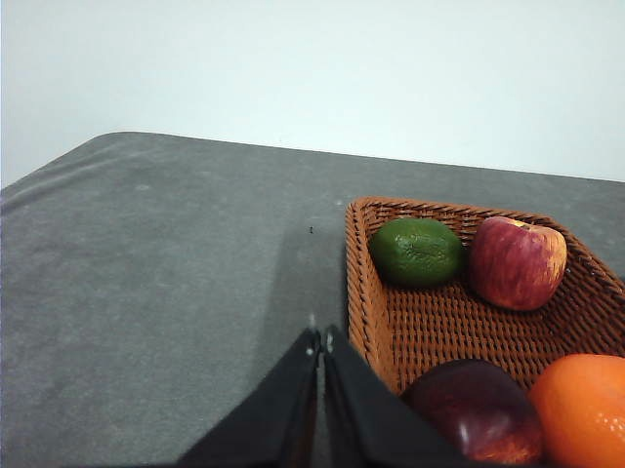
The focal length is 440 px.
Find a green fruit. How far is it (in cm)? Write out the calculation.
Position in the image: (417, 253)
Opposite edges: (416, 218), (416, 286)
Apparent size = 286 − 218 = 68 px
Physical size ≈ 5.6 cm
Depth = focal length × physical size / apparent size = 440 × 5.6 / 68 = 36.2 cm
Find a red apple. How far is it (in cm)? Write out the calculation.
Position in the image: (518, 258)
Opposite edges: (506, 307), (525, 223)
Apparent size = √((525 − 506)² + (307 − 223)²) = 86 px
Physical size ≈ 6.7 cm
Depth = focal length × physical size / apparent size = 440 × 6.7 / 86 = 34.3 cm
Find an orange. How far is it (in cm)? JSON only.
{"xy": [578, 394], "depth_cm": 21.6}
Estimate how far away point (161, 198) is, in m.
0.515
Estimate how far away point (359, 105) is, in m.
0.700
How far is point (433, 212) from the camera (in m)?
0.413
